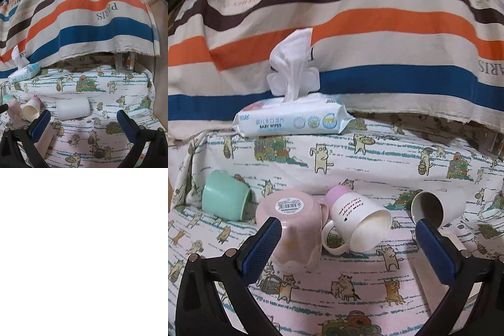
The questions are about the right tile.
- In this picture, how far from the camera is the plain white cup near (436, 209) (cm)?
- ~28.2 centimetres.
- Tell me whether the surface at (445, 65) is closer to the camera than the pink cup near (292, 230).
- No.
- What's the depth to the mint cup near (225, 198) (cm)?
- ~24.5 centimetres.
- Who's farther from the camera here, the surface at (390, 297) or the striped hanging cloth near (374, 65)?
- The striped hanging cloth near (374, 65).
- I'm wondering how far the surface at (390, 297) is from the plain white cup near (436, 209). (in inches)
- ~8.5 inches.
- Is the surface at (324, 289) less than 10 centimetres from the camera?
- No.
